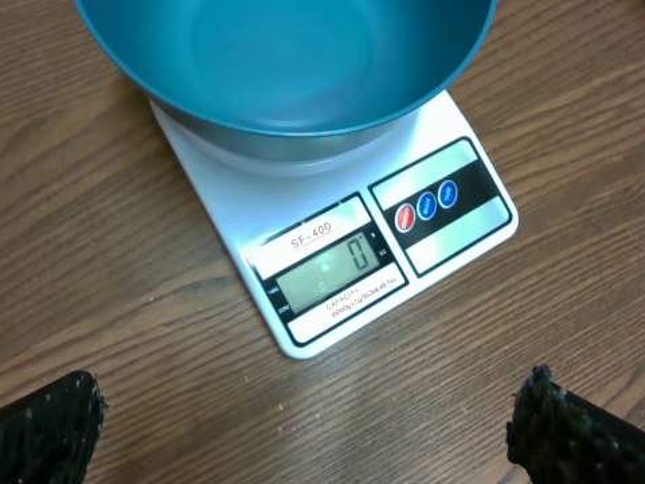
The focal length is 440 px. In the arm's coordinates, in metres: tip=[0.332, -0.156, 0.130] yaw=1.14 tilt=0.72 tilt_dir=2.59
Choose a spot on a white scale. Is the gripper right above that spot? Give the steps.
White scale: pixel (350, 227)
Spot straight below the gripper: (284, 375)
Offset right in the image ~ 0.031 m
Offset up in the image ~ 0.075 m
Image right, in the arm's axes = (cos(yaw), sin(yaw)) = (cos(1.14), sin(1.14)) = (0.418, 0.909)
Image up, in the arm's axes = (-sin(yaw), cos(yaw)) = (-0.909, 0.418)
Move = offset right * image right + offset up * image up = 0.031 * (0.418, 0.909) + 0.075 * (-0.909, 0.418) = (-0.055, 0.060) m
Target = tip + move = (0.332, -0.156) + (-0.055, 0.060) = (0.277, -0.096) m
Distance to move = sqrt((-0.055)**2 + 0.060**2) = 0.081 m
Lined up (within 0.02 m)? 0.081 >= 0.02, so no
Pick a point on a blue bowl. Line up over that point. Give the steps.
Blue bowl: pixel (276, 67)
Spot straight below the gripper: (284, 375)
Offset right in the image ~ -0.010 m
Offset up in the image ~ 0.154 m
Image right, in the arm's axes = (cos(yaw), sin(yaw)) = (cos(1.14), sin(1.14)) = (0.418, 0.909)
Image up, in the arm's axes = (-sin(yaw), cos(yaw)) = (-0.909, 0.418)
Move = offset right * image right + offset up * image up = -0.010 * (0.418, 0.909) + 0.154 * (-0.909, 0.418) = (-0.144, 0.055) m
Target = tip + move = (0.332, -0.156) + (-0.144, 0.055) = (0.188, -0.101) m
Distance to move = sqrt((-0.144)**2 + 0.055**2) = 0.154 m
Lined up before moving (within 0.02 m)? 0.154 >= 0.02, so no
